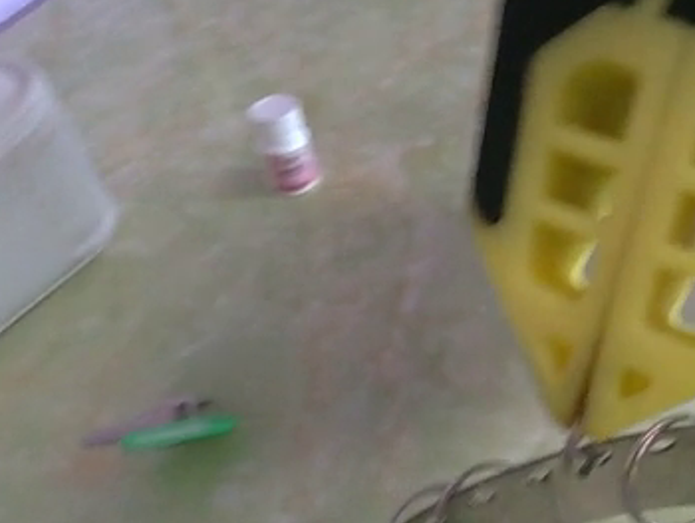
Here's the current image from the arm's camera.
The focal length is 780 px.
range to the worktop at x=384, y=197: 44.2 cm
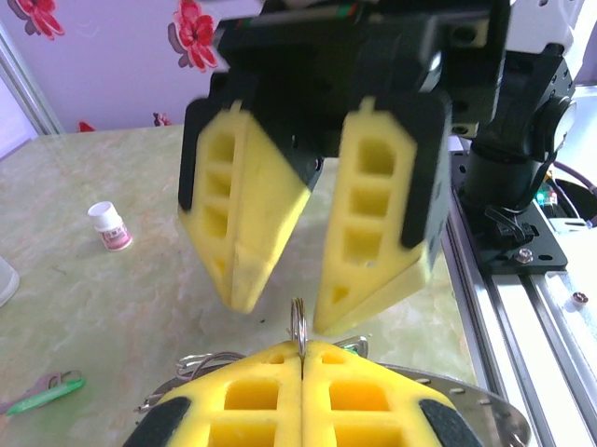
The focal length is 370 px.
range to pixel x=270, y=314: 31.5 cm
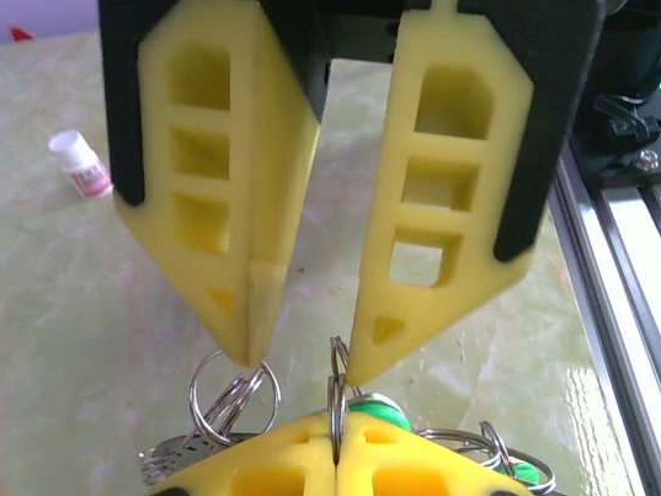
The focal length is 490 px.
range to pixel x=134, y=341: 30.0 cm
